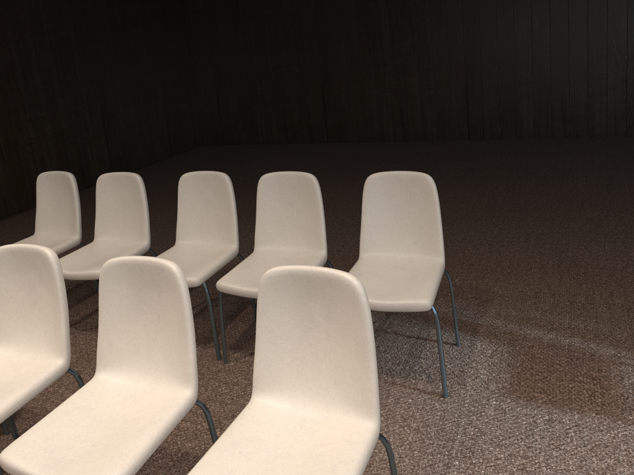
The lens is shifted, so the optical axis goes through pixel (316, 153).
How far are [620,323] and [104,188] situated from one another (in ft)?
10.1

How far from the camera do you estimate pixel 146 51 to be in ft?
26.7

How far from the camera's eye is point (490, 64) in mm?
7244

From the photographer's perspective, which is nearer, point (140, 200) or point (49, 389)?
point (49, 389)

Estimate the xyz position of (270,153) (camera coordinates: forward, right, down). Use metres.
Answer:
(8.16, -0.70, -0.01)

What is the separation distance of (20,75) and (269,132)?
12.2 feet

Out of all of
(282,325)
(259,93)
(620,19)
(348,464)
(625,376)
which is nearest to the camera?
(348,464)

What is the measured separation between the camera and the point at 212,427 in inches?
73.4

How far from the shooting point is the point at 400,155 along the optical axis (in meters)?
7.09

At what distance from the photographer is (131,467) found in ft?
5.02

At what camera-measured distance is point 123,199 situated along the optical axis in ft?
11.3

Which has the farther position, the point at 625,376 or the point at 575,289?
the point at 575,289

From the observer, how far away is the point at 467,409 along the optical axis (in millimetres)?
2283

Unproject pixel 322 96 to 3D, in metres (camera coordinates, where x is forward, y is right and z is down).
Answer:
(8.33, 0.09, -0.89)

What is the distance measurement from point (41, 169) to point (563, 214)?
568cm

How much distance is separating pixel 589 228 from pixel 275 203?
2503 mm

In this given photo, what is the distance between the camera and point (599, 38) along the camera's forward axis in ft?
21.9

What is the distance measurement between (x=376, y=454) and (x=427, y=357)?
68 centimetres

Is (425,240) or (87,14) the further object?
(87,14)

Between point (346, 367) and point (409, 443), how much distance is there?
735 mm

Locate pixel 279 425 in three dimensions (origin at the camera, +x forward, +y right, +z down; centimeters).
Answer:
(164, -11, 82)

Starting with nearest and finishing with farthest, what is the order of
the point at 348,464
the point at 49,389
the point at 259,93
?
1. the point at 348,464
2. the point at 49,389
3. the point at 259,93

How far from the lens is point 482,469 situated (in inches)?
77.5
